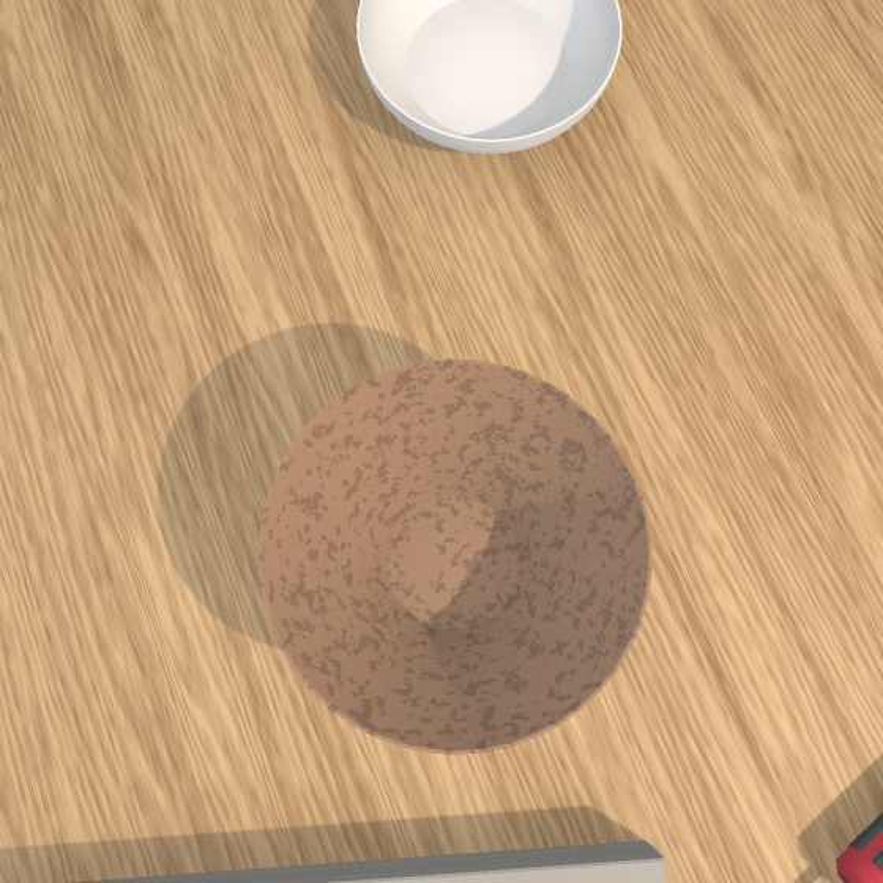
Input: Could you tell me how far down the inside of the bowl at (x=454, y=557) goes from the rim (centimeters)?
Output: 6 cm
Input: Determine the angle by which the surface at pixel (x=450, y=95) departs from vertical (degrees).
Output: 90°
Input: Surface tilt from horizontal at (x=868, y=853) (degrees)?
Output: 52°
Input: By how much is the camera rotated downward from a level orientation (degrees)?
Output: 76°
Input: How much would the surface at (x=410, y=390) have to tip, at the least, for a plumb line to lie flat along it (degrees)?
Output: 32°
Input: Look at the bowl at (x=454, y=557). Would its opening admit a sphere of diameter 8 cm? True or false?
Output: true
